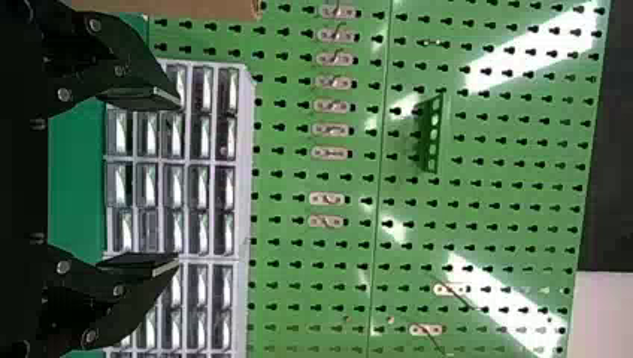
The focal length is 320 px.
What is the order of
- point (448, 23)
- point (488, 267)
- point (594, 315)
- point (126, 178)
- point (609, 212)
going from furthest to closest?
1. point (594, 315)
2. point (609, 212)
3. point (488, 267)
4. point (448, 23)
5. point (126, 178)

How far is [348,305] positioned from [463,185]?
448 mm

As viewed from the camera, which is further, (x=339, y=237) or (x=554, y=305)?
(x=554, y=305)

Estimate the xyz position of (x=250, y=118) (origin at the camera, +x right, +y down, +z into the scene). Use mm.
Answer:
(-160, -149, 757)

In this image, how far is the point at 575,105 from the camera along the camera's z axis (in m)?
0.865

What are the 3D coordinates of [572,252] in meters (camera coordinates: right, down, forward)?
(0.725, 0.202, 0.907)

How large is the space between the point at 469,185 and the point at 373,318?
1.462 ft

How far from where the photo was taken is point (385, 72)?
2.718ft

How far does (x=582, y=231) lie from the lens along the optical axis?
1.007 m

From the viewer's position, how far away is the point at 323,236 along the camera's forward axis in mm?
852

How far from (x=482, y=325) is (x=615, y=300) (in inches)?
21.94

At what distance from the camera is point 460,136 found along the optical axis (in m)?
0.861

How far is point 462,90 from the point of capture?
0.849 metres

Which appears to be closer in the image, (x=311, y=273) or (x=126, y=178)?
(x=126, y=178)

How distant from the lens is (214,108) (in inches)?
24.61

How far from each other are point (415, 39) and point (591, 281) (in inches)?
38.87

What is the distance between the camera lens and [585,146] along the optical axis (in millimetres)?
884

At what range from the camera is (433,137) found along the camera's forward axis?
79.1cm

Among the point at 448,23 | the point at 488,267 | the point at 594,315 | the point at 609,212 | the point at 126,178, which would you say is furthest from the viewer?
the point at 594,315

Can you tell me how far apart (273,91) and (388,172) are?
1.187ft

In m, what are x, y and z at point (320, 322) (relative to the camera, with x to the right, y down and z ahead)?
(0.006, 0.385, 0.875)

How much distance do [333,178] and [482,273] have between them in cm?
49.9

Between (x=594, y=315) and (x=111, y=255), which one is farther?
(x=594, y=315)
